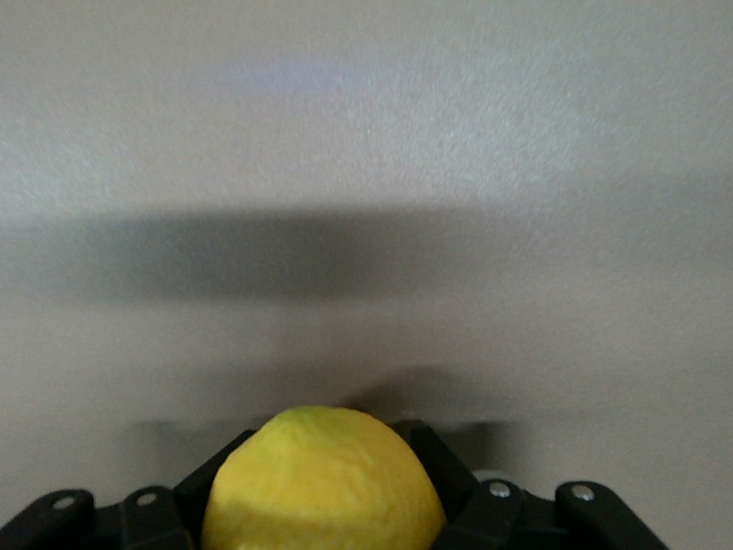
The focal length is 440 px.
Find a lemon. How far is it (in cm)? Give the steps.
Pixel: (324, 480)
Endpoints: (215, 477), (427, 477)
Span in pixels = 427 − 215 = 212 px
Actual span ≈ 5.3 cm
Depth = focal length × actual span / span in pixels = 440 × 5.3 / 212 = 11.0 cm
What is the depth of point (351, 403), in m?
0.150
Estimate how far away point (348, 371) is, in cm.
14.8
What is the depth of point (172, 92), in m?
0.133
